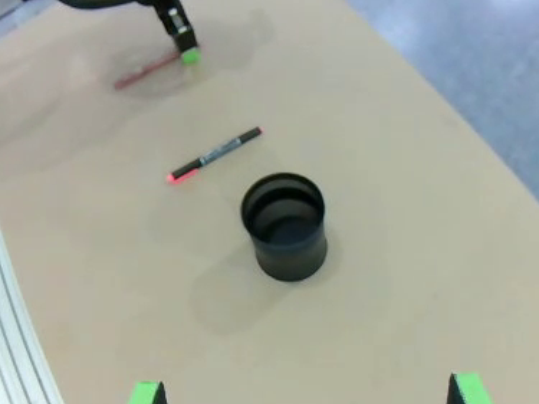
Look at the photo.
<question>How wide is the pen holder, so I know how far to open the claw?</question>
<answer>About 7.9 cm.</answer>
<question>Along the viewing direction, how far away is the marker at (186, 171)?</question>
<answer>The camera is 64.0 cm from the marker at (186, 171).</answer>
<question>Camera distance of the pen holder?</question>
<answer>Looks like 55.6 cm.</answer>
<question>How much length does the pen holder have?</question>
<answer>11.7 cm, roughly.</answer>
